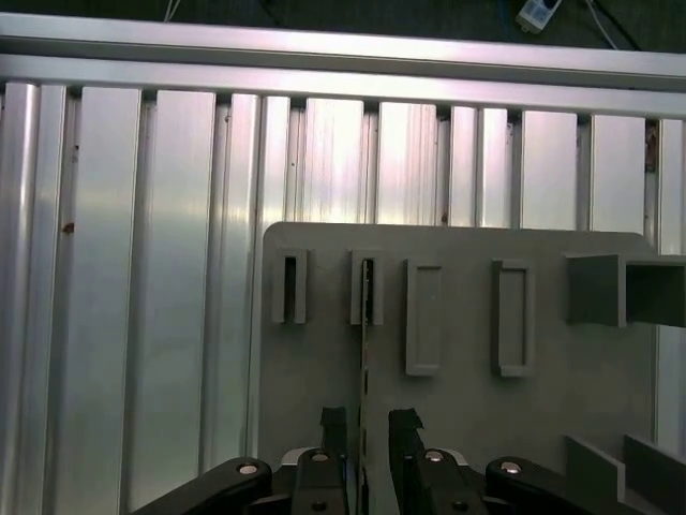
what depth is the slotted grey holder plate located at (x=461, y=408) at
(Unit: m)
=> 0.218
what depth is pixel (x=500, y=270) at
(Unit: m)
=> 0.214
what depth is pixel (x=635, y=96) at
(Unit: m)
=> 0.236
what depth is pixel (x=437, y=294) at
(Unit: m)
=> 0.212
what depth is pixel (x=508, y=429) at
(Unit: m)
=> 0.219
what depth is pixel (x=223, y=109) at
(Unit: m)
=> 0.234
